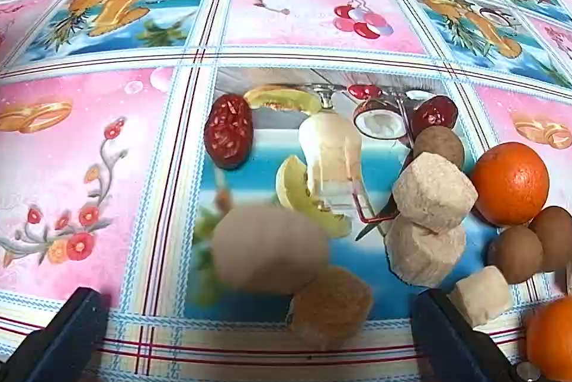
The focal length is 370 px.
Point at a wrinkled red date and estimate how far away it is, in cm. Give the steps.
Location: (229, 131)
Opposite edges: (228, 94), (228, 171)
Size in the image = 171 - 94 = 77 px
Actual size: about 3.1 cm
Depth = focal length * actual size / size in the image = 370 * 3.1 / 77 = 14.9 cm
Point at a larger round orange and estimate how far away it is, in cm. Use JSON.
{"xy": [509, 182], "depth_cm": 10.9}
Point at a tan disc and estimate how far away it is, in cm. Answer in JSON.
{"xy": [332, 306], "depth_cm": 9.8}
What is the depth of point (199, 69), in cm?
18.0
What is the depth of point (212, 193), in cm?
13.7
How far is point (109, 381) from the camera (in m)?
0.095
